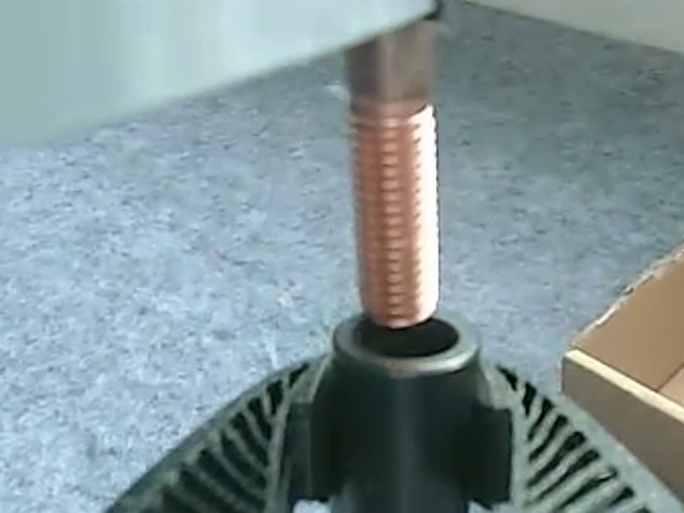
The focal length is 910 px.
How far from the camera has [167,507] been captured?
0.310ft

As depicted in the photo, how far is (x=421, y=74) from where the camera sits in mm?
102

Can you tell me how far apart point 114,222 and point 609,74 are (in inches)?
10.98

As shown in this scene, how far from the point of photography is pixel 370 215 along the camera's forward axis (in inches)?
4.27

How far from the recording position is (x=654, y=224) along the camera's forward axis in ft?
1.243

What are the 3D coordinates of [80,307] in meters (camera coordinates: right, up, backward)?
(-0.101, -0.019, -0.378)

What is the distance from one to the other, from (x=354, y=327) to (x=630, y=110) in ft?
1.285

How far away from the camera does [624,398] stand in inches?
9.02

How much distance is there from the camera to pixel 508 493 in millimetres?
110

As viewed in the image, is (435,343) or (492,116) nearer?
(435,343)

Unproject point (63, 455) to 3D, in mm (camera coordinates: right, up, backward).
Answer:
(-87, -63, -311)

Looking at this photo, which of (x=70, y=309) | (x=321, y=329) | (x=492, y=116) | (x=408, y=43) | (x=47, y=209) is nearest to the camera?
(x=408, y=43)

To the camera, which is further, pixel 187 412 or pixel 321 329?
pixel 321 329

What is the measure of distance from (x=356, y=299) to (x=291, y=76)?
0.763 ft

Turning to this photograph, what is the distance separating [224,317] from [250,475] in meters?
0.262

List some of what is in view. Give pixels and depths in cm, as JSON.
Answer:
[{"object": "black sleeve", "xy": [400, 481], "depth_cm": 11.2}]

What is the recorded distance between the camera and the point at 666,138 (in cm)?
43.7

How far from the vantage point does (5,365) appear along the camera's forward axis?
0.352 metres
